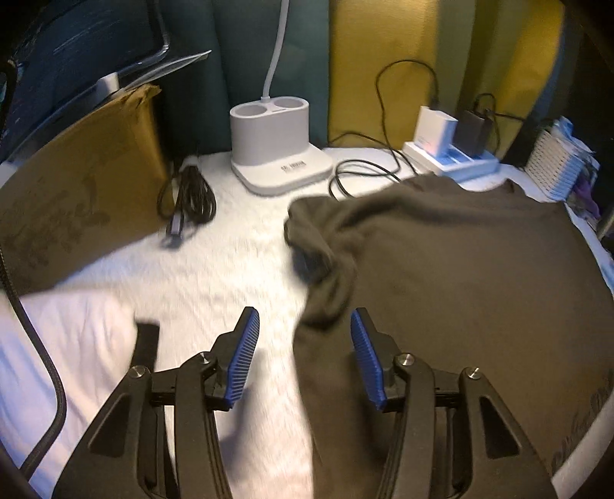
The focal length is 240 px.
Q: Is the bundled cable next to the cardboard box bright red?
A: No, it's black.
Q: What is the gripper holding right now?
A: The gripper is open and isn't holding anything.
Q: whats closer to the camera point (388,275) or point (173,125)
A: Point (388,275)
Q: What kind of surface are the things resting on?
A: They are resting on a surface covered with a white textured cloth.
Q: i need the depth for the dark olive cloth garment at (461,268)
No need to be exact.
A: 16 cm
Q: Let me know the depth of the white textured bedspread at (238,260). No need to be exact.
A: 18 cm
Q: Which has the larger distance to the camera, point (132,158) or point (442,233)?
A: Point (442,233)
